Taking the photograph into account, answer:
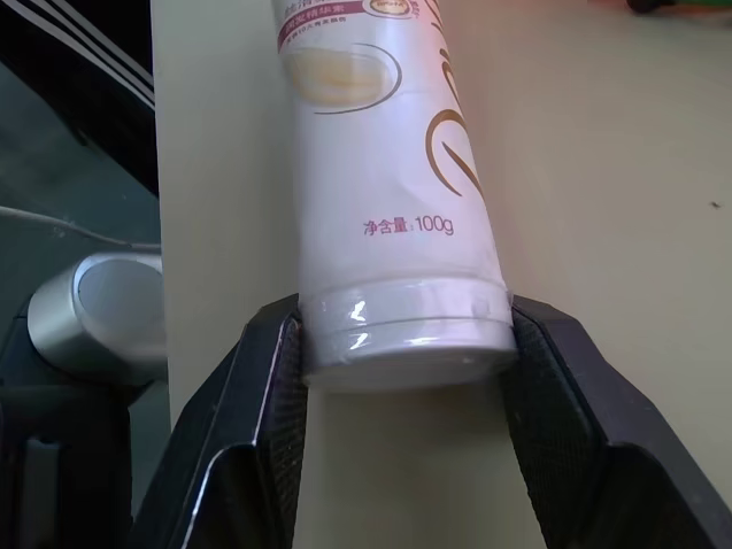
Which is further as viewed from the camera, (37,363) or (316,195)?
(37,363)

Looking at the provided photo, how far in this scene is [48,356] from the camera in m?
0.273

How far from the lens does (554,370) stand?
68 millimetres

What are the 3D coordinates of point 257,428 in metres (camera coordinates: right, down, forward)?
(-0.014, 0.020, 0.060)

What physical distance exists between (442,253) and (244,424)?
4.3 cm

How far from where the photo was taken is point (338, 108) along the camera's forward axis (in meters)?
0.094

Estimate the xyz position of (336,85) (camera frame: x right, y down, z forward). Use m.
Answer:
(-0.006, -0.040, 0.096)

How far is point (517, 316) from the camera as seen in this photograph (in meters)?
0.083

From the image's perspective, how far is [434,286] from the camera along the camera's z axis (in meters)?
0.077

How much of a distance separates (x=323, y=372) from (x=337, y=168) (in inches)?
1.55

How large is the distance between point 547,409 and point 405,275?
0.031 metres

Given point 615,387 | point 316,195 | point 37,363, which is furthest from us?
point 37,363

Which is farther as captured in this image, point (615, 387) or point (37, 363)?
point (37, 363)

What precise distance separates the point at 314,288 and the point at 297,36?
0.207ft

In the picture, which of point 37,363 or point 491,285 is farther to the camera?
point 37,363

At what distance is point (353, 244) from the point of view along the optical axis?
82 millimetres

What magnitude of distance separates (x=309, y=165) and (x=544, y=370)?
0.060 meters

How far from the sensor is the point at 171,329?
0.118 m

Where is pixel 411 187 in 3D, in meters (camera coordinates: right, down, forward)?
(0.009, -0.016, 0.084)

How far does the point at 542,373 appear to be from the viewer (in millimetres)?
72

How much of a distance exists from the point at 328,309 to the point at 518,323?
0.112 ft

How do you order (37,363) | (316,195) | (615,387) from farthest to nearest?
(37,363)
(316,195)
(615,387)

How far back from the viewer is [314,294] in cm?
8.4
